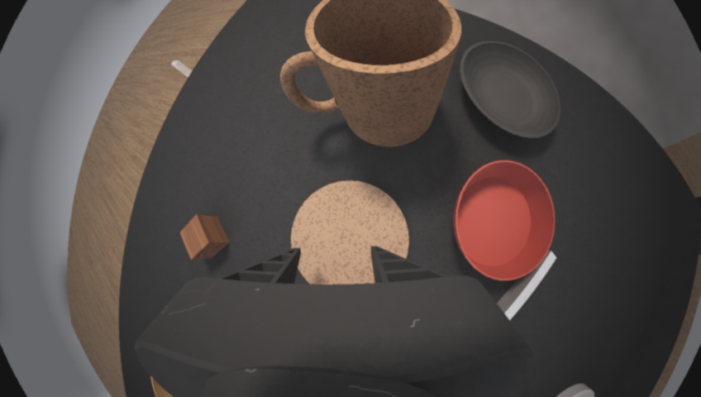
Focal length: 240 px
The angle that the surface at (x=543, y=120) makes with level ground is 45 deg.
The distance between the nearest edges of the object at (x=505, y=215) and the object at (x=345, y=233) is 4 centimetres.
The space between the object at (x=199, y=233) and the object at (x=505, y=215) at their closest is 20 centimetres.
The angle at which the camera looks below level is 77 deg.
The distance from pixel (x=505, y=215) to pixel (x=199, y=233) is 27 centimetres.
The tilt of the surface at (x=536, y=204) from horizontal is 77 deg.
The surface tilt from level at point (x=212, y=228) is 90 deg.
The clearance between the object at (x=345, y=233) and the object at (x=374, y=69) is 4 centimetres.
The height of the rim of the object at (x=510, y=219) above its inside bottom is 3 centimetres.
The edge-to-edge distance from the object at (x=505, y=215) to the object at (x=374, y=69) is 5 centimetres.
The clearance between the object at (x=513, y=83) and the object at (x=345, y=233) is 11 centimetres.
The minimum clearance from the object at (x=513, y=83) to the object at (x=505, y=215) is 3 centimetres.
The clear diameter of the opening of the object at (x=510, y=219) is 9 centimetres.
